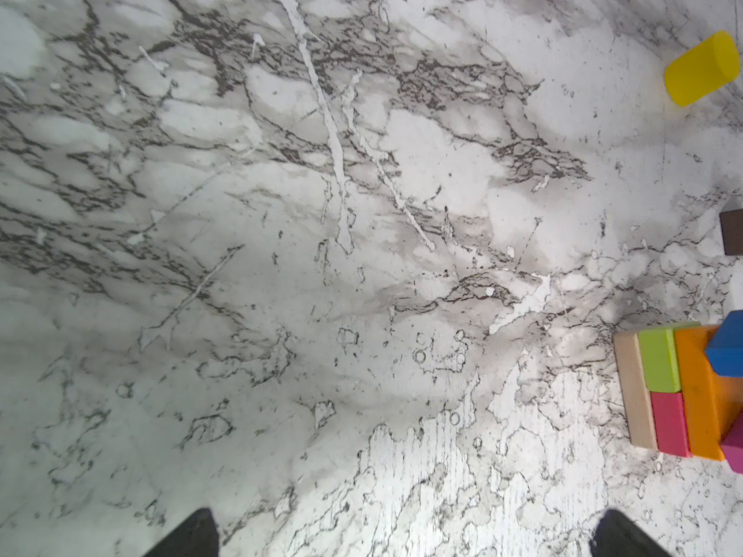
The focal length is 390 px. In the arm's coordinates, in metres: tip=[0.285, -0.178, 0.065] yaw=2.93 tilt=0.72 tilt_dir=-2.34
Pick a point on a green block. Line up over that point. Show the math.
Green block: at (656, 338)
Where the gripper would land: (335, 472)
Offset right in the picture: about 0.159 m
Offset up in the picture: about 0.051 m
Picture right, in the arm's axes = (cos(yaw), sin(yaw)) = (cos(2.93), sin(2.93)) = (-0.978, 0.210)
Picture up, in the arm's axes = (-sin(yaw), cos(yaw)) = (-0.210, -0.978)
Move = offset right * picture right + offset up * picture up = 0.159 * (-0.978, 0.210) + 0.051 * (-0.210, -0.978) = (-0.166, -0.016) m
Goal = tip + move = (0.285, -0.178) + (-0.166, -0.016) = (0.119, -0.194) m
Distance to move = sqrt((-0.166)^2 + (-0.016)^2) = 0.167 m
Already lined up (within 0.02 m)? 0.167 >= 0.02, so no
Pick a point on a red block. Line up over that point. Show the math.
Red block: at (668, 404)
Where the gripper would land: (335, 472)
Offset right in the picture: about 0.165 m
Offset up in the picture: about 0.019 m
Picture right, in the arm's axes = (cos(yaw), sin(yaw)) = (cos(2.93), sin(2.93)) = (-0.978, 0.210)
Picture up, in the arm's axes = (-sin(yaw), cos(yaw)) = (-0.210, -0.978)
Move = offset right * picture right + offset up * picture up = 0.165 * (-0.978, 0.210) + 0.019 * (-0.210, -0.978) = (-0.165, 0.016) m
Goal = tip + move = (0.285, -0.178) + (-0.165, 0.016) = (0.120, -0.162) m
Distance to move = sqrt((-0.165)^2 + 0.016^2) = 0.166 m
Already lined up (within 0.02 m)? 0.166 >= 0.02, so no
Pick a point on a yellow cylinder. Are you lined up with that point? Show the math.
Yellow cylinder: at (706, 66)
Where the gripper would land: (335, 472)
Offset right in the picture: about 0.225 m
Offset up in the picture: about 0.212 m
Picture right, in the arm's axes = (cos(yaw), sin(yaw)) = (cos(2.93), sin(2.93)) = (-0.978, 0.210)
Picture up, in the arm's axes = (-sin(yaw), cos(yaw)) = (-0.210, -0.978)
Move = offset right * picture right + offset up * picture up = 0.225 * (-0.978, 0.210) + 0.212 * (-0.210, -0.978) = (-0.265, -0.160) m
Goal = tip + move = (0.285, -0.178) + (-0.265, -0.160) = (0.020, -0.338) m
Distance to move = sqrt((-0.265)^2 + (-0.160)^2) = 0.310 m
Lined up (within 0.02 m)? 0.310 >= 0.02, so no
